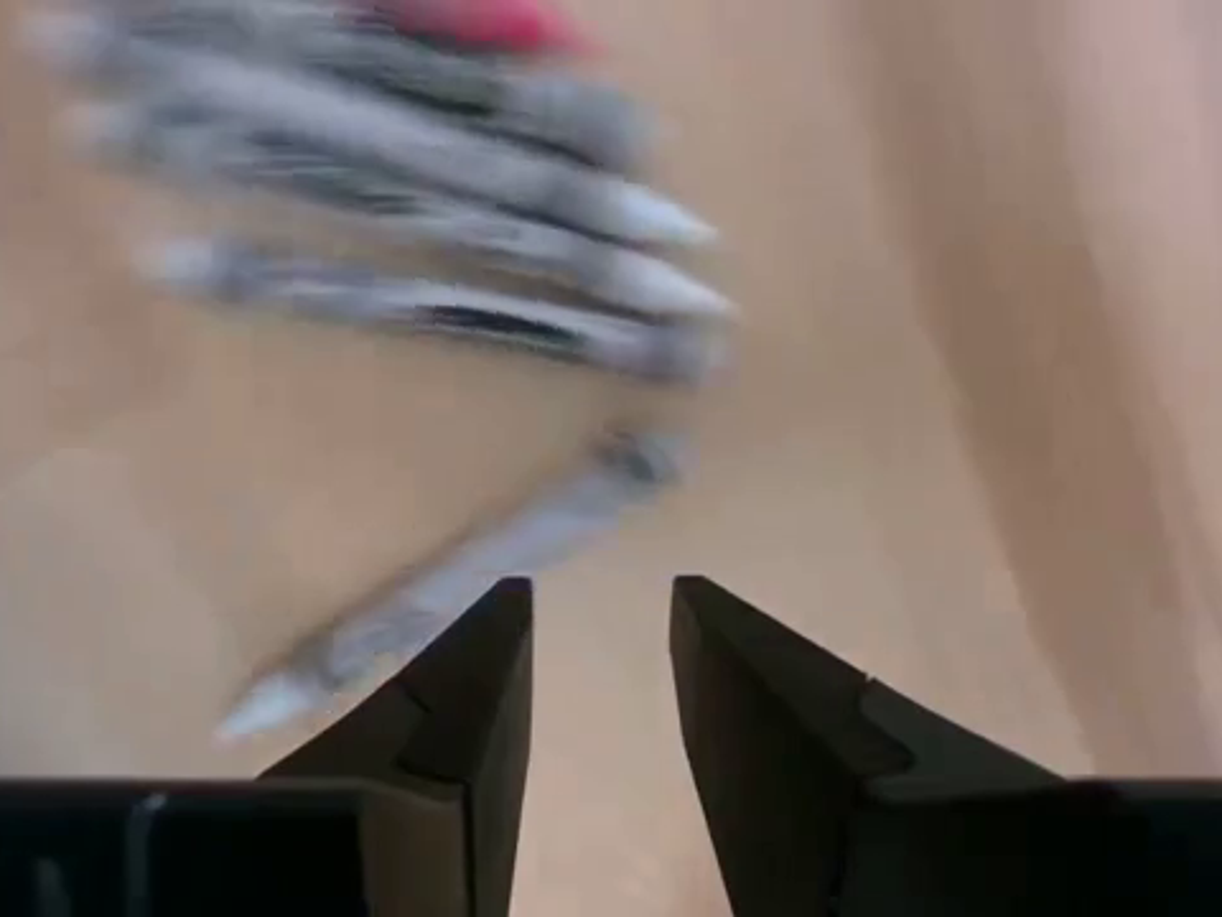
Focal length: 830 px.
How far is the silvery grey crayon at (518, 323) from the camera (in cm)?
13.0
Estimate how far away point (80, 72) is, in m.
0.120
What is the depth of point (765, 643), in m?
0.084
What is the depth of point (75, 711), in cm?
14.8
